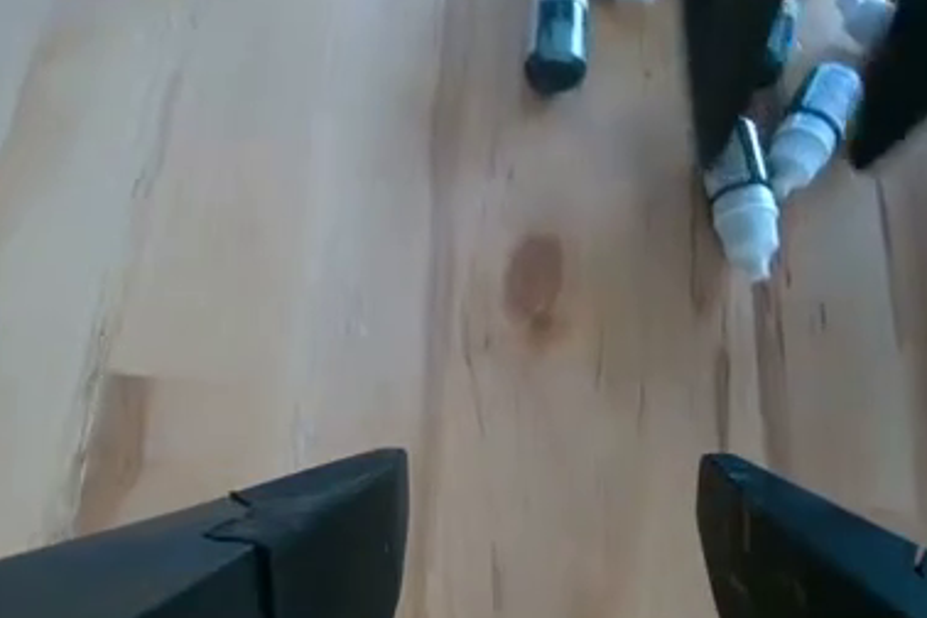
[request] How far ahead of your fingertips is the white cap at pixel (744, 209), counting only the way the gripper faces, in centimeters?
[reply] 12.7
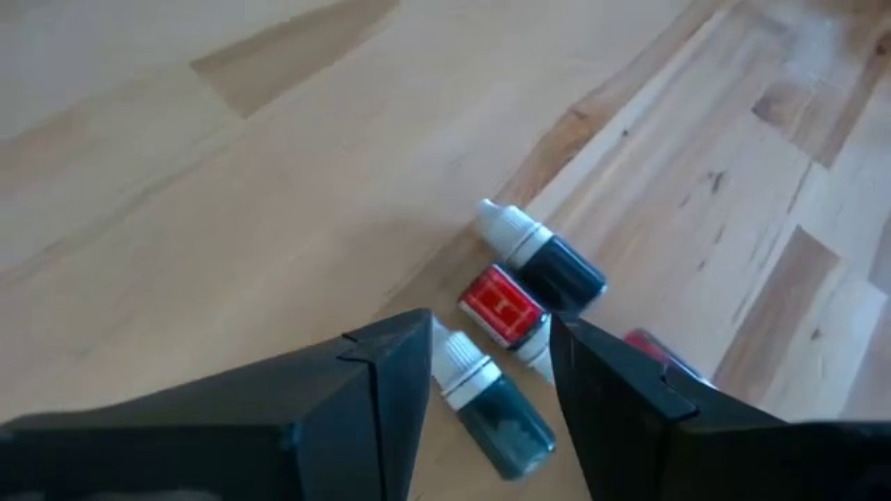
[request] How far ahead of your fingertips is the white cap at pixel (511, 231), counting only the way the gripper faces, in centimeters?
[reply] 4.1
